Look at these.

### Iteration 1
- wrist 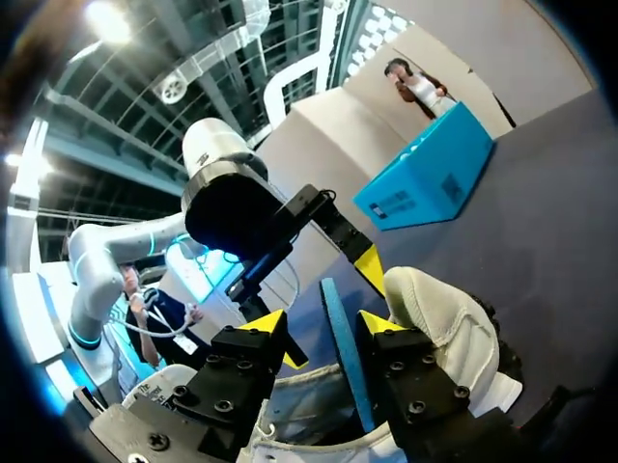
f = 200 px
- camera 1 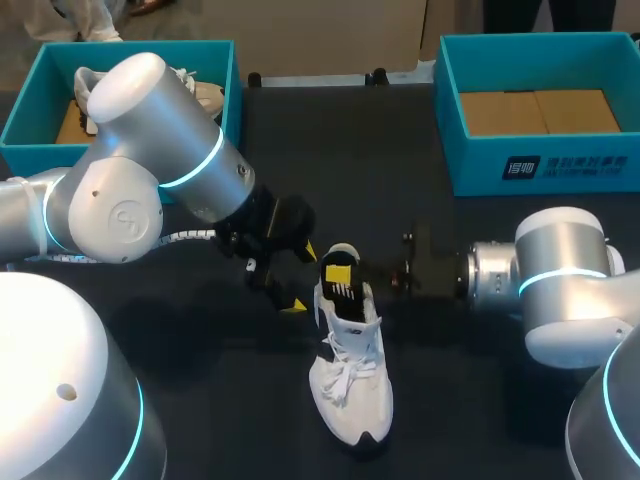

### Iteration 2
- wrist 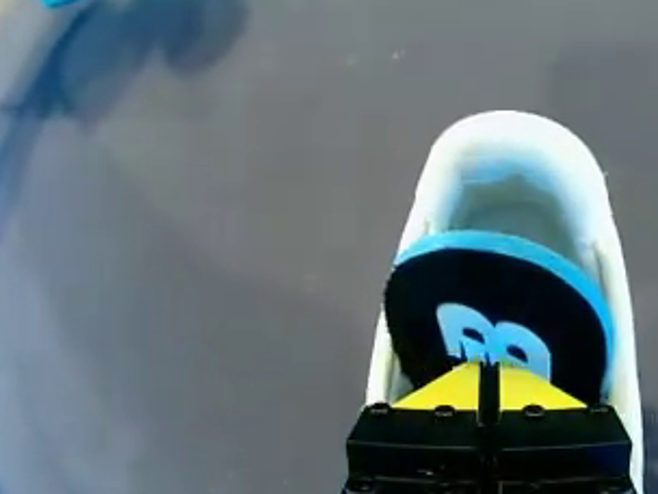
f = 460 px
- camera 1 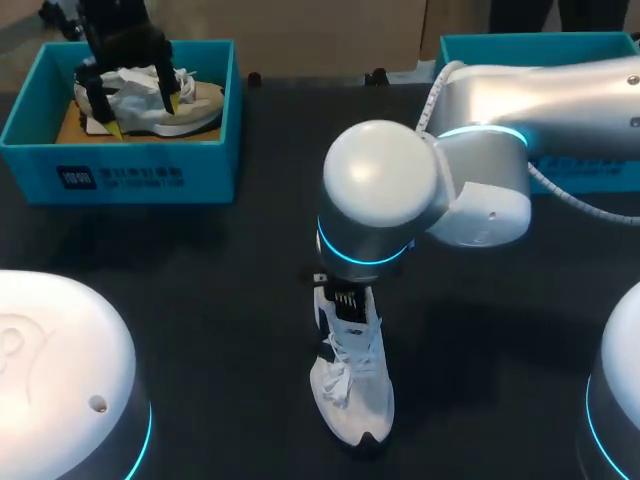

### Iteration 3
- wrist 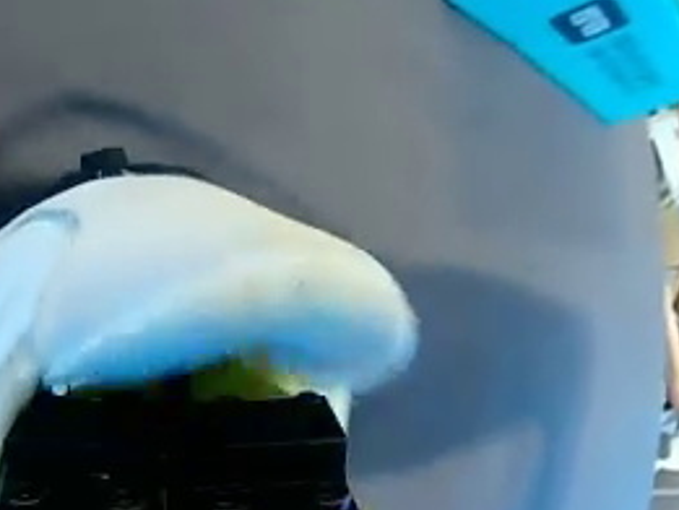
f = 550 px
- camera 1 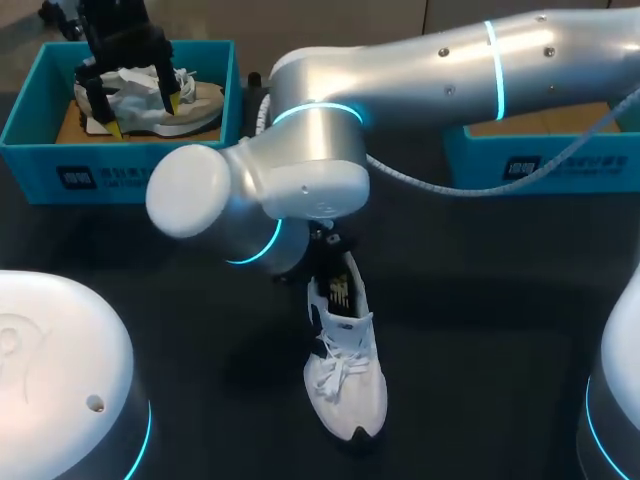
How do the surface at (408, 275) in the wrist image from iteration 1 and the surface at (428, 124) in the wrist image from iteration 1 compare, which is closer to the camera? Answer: the surface at (408, 275) in the wrist image from iteration 1
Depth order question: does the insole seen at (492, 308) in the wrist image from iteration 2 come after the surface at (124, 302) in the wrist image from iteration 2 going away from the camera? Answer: no
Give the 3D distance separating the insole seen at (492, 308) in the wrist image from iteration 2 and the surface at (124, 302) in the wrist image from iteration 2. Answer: 0.25m
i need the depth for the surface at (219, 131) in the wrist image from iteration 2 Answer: 0.27m
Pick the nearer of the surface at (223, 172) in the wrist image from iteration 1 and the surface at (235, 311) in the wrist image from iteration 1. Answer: the surface at (223, 172) in the wrist image from iteration 1
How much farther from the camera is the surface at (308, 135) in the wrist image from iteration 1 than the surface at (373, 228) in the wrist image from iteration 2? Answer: 1.40m
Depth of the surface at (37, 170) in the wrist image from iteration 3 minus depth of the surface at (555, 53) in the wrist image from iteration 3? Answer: -0.26m
